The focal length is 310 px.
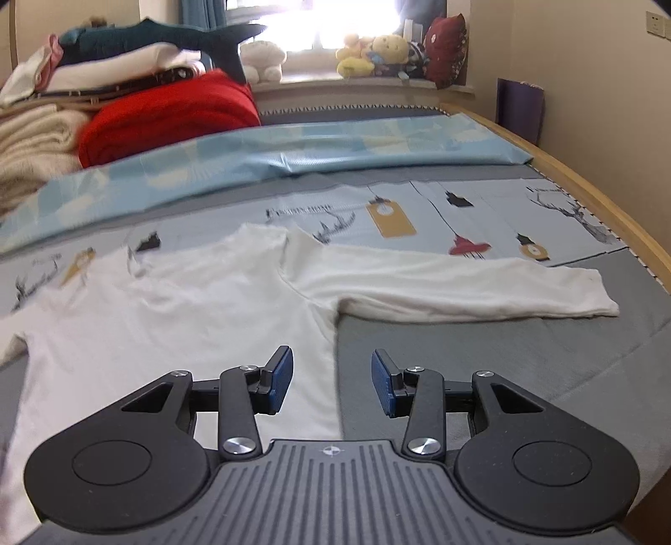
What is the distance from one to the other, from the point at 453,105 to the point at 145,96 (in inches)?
49.34

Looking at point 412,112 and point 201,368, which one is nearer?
point 201,368

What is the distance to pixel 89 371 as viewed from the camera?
1.008ft

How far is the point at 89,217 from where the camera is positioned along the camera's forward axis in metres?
0.613

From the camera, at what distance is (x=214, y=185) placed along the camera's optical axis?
2.177 feet

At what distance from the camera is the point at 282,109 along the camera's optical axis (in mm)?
1216

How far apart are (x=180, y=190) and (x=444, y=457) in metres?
0.751

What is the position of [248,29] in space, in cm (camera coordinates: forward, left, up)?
(72.0, 25.3, 78.7)

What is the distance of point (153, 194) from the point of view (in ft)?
2.143

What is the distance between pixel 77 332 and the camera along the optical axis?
358mm

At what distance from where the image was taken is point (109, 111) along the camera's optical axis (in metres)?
0.663

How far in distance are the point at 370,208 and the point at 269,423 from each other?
1.364 feet

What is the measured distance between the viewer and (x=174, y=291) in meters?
0.420

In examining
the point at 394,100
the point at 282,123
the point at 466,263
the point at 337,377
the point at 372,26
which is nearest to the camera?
the point at 337,377

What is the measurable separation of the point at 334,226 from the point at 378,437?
35.5cm

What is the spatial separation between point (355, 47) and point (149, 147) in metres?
1.087

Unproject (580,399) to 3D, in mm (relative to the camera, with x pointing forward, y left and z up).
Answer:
(249, -277, -130)

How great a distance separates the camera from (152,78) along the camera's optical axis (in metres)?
0.696

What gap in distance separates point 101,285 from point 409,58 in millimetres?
1521

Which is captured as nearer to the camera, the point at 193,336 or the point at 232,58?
the point at 193,336

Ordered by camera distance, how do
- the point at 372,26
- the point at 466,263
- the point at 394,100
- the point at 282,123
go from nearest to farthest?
the point at 466,263 < the point at 282,123 < the point at 394,100 < the point at 372,26

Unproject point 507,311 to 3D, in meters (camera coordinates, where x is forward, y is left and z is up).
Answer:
(0.349, -0.222, -0.037)

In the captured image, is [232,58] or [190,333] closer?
[190,333]
